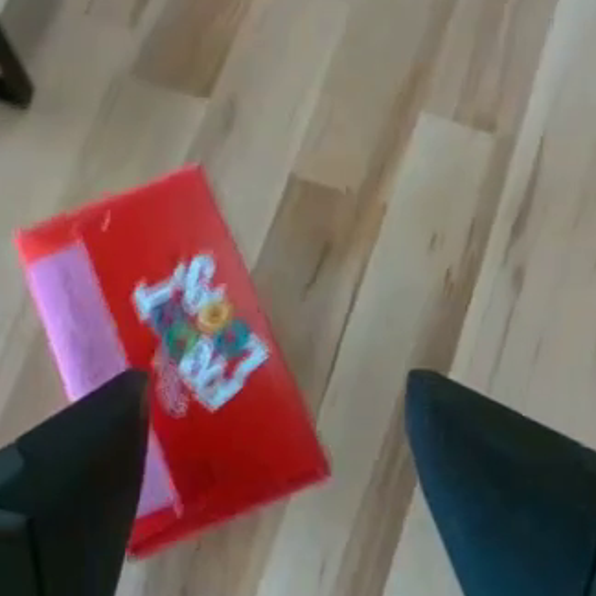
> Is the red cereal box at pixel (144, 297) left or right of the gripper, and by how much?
Left by 0.028 meters.
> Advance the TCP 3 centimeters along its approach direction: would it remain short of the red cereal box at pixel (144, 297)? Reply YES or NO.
NO.
